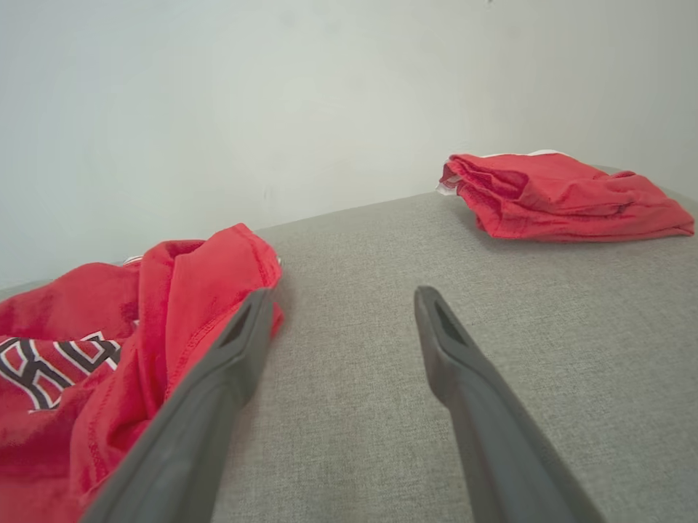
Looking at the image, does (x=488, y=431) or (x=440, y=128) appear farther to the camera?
(x=440, y=128)

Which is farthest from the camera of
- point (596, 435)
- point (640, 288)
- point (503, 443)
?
point (640, 288)

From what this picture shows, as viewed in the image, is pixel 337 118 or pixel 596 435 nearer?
pixel 596 435

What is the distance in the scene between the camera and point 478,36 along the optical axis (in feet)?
1.733

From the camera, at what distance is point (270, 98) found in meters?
0.560

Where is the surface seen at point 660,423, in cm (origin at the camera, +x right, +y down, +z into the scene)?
(14.9, 7.7, 15.4)

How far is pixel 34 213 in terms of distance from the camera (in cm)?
62.7

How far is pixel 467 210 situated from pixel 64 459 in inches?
14.98

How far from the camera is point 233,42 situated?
52.8cm

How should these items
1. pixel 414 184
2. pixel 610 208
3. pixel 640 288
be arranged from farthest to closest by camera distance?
pixel 414 184, pixel 610 208, pixel 640 288

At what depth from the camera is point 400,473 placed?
0.161 m

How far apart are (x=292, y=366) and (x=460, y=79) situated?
0.517 meters

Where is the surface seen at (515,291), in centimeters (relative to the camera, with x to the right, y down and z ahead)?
(12.0, 2.1, 25.0)

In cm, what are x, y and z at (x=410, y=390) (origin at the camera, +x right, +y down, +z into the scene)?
(3.6, 7.4, 19.8)

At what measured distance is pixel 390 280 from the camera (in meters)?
0.291

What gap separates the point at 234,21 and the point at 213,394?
0.589 m

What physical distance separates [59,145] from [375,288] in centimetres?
61.0

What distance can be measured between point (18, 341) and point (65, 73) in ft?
1.703

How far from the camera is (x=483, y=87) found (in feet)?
1.831

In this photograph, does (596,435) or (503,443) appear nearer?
(503,443)

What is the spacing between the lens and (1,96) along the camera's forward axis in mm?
547

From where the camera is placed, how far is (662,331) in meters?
0.198

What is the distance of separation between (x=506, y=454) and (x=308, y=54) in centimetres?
59.0
